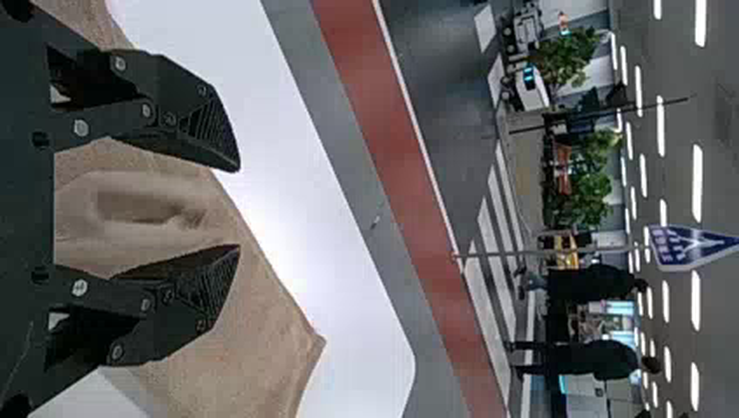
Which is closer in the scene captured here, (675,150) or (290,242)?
(290,242)

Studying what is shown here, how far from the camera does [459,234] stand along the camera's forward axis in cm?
391.0

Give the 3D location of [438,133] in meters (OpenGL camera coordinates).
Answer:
(0.677, 0.733, -3.725)

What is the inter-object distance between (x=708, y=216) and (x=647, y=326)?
2.280 metres

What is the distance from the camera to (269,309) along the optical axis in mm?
417

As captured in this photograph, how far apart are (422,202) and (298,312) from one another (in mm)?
2820

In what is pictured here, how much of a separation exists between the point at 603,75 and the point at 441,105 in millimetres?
8741

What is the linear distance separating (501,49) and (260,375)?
336.56 inches

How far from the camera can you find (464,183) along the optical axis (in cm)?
428.9

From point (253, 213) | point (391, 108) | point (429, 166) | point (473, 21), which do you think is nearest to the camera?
point (253, 213)

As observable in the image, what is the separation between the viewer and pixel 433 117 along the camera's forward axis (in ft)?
11.957

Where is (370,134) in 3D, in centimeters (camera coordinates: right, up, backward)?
(0.5, 49.4, -257.3)

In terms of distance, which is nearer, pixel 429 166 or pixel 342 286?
pixel 342 286

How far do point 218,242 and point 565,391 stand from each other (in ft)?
24.707

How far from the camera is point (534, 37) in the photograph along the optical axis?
8155mm

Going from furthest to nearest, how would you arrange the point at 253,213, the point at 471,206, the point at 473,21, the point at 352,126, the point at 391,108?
1. the point at 473,21
2. the point at 471,206
3. the point at 391,108
4. the point at 352,126
5. the point at 253,213

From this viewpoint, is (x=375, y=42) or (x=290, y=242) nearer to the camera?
(x=290, y=242)

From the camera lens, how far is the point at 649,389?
6504mm

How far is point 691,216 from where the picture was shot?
19.405 ft

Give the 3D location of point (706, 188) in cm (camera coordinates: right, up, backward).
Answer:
(460.8, 25.3, -510.8)

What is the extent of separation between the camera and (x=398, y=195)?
2843 mm

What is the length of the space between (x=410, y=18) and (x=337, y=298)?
11.274 feet

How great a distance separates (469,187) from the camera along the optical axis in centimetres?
445.7
